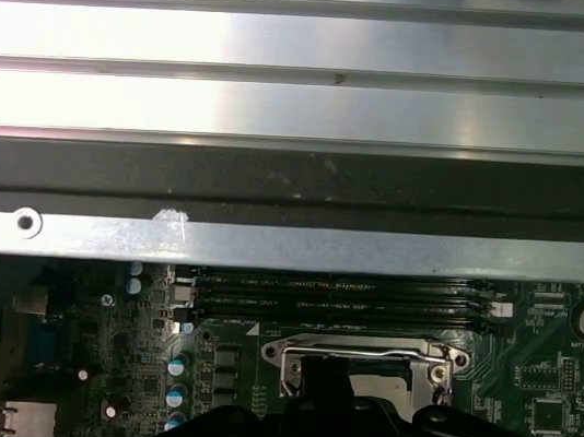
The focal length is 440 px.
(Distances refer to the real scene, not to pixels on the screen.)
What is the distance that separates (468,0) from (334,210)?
0.23 m

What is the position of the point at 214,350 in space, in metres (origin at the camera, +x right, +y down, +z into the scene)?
(-0.037, 0.063, 0.210)

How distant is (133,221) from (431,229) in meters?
0.05

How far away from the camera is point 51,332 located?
8.29 inches

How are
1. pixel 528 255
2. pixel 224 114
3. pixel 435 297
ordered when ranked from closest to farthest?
pixel 528 255 < pixel 435 297 < pixel 224 114

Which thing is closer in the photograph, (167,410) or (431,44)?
(167,410)

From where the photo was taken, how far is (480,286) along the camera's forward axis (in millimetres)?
207

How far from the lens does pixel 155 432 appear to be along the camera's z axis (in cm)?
21.4

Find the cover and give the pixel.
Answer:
(359, 362)

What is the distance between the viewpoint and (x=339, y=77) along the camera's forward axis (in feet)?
0.80

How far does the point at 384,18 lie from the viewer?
0.24 meters

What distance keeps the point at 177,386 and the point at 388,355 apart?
0.339 ft

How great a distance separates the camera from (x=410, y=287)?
21.5 cm

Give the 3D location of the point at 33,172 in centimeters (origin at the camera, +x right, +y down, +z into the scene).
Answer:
(-4.0, -0.7, 6.7)

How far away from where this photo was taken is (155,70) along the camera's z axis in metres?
0.24

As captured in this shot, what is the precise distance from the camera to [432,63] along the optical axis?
0.793 feet

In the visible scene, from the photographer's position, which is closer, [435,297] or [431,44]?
[435,297]

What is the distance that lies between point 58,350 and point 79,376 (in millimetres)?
19
